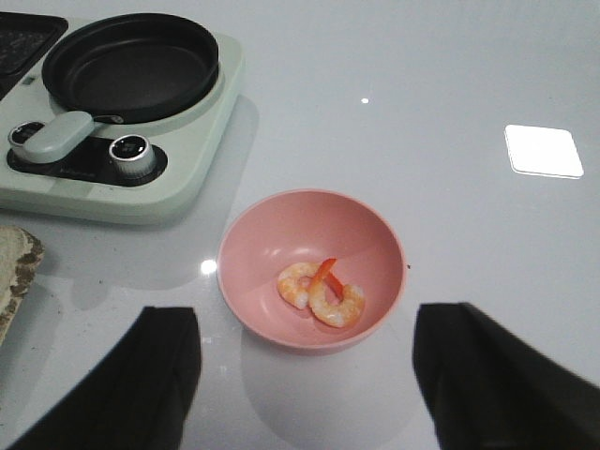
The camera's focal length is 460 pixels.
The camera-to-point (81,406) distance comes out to 0.07 m.
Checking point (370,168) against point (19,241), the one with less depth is point (19,241).
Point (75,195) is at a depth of 0.36 m.
